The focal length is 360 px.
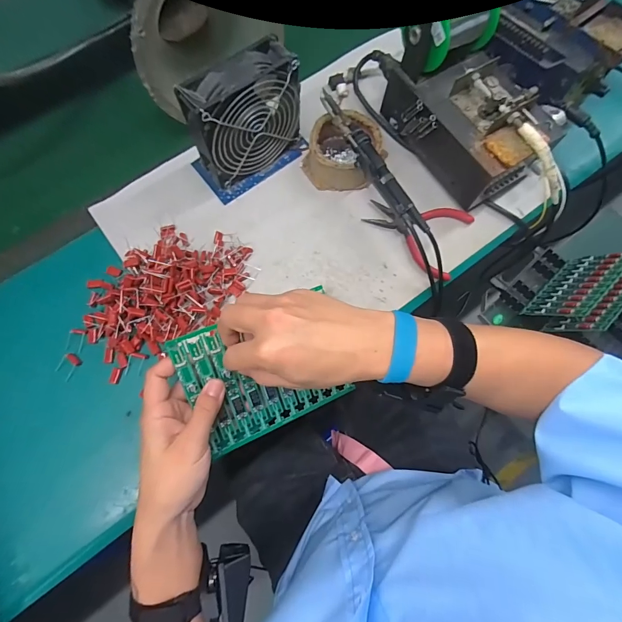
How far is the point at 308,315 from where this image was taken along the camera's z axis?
0.917 ft

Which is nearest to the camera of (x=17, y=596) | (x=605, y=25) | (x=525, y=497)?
(x=525, y=497)

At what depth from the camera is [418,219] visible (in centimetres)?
38.2

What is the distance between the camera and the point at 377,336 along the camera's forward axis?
0.921ft

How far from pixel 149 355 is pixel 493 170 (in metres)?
0.414

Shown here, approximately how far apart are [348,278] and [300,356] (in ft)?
0.578

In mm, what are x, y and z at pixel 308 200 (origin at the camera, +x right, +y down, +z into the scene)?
(-3, -137, 452)

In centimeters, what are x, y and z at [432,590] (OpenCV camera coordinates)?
(8.0, 18.3, 23.8)

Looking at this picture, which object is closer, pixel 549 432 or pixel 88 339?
pixel 549 432

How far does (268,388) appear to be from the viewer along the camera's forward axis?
0.364 meters

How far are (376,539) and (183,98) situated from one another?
0.447 metres

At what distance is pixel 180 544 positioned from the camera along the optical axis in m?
0.316

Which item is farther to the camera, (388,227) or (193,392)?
(388,227)

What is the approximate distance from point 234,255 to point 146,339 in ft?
0.435

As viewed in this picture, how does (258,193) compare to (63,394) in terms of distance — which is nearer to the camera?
(63,394)

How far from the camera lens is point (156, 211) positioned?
1.418ft

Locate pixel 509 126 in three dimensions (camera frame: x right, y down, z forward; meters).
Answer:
(0.212, -0.197, 0.388)

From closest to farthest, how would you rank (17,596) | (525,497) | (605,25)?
1. (525,497)
2. (17,596)
3. (605,25)

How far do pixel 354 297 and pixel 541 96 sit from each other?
1.089ft

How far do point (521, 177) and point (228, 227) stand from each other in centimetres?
36.6

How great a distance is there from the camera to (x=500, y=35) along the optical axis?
1.422 feet

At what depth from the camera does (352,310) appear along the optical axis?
292mm

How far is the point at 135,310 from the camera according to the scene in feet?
1.240
